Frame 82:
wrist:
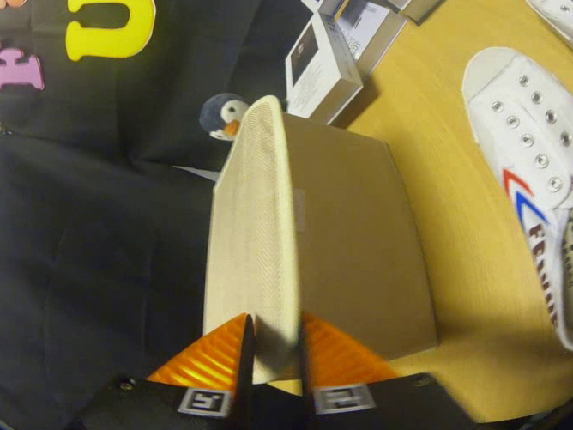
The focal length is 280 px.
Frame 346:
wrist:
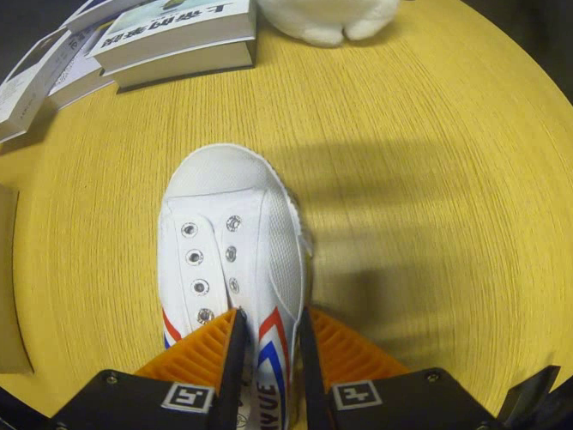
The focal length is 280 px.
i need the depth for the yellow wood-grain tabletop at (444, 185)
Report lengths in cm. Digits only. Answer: 19
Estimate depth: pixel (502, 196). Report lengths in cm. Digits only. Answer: 18
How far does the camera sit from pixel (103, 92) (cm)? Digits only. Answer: 26
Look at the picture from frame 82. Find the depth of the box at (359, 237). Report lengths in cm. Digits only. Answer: 22
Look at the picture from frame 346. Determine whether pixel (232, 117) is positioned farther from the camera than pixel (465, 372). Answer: Yes
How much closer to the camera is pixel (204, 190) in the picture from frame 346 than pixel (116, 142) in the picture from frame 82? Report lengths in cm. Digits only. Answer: 81
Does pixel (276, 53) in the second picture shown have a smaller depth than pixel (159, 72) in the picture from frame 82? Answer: Yes
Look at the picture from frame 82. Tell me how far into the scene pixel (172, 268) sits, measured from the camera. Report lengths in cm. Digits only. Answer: 89
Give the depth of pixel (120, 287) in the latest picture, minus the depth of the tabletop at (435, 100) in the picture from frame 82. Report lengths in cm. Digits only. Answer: -6
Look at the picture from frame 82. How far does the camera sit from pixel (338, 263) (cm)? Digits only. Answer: 20
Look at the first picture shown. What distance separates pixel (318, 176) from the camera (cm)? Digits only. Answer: 23
